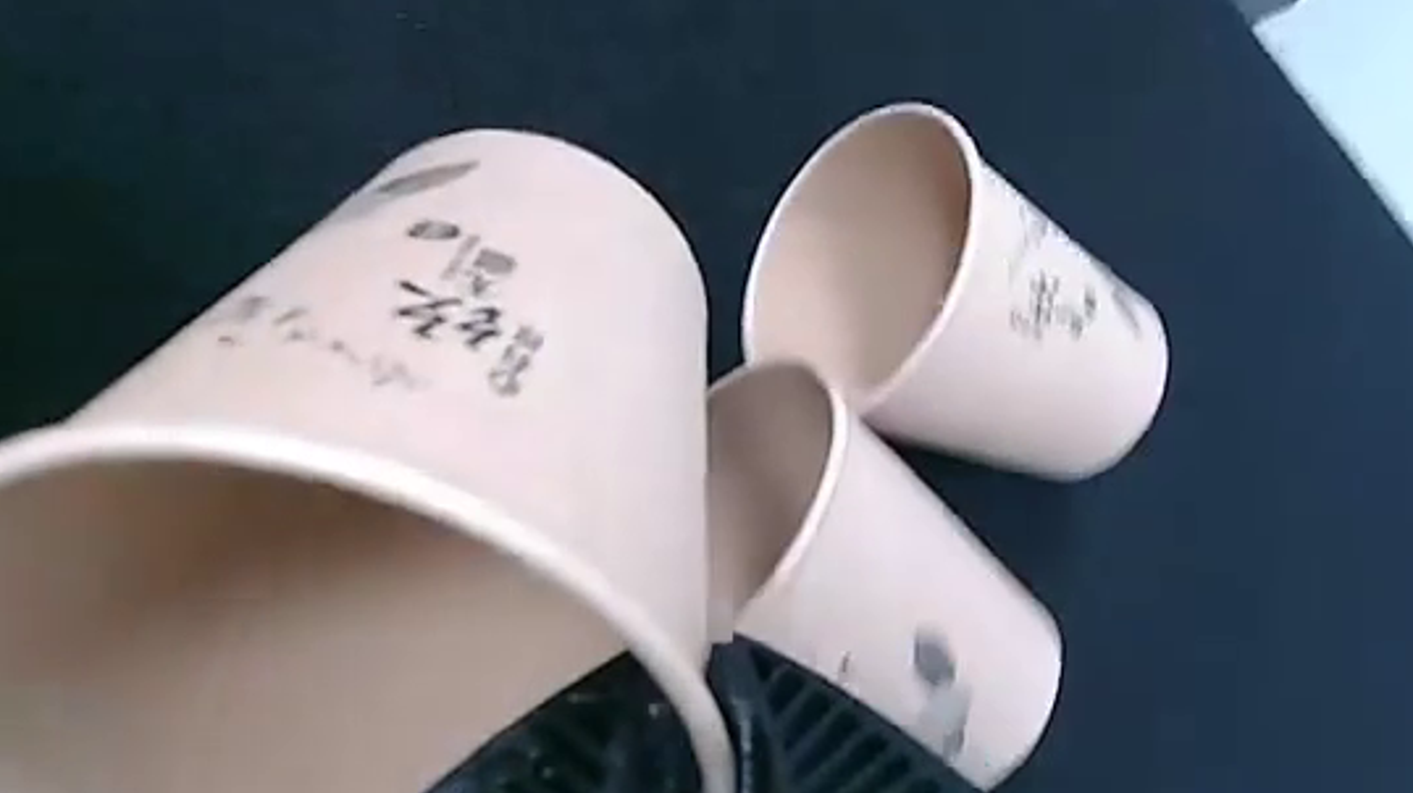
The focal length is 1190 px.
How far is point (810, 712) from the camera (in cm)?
11.9
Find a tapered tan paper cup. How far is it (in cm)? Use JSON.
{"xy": [983, 342], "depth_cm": 25.6}
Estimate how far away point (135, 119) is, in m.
0.218
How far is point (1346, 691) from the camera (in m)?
0.387
